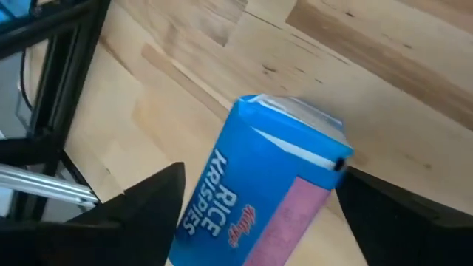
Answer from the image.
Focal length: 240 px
**Question:** What is the current distance between the fingertips and the blue cereal box @ (273, 172)?
**Answer:** 32 millimetres.

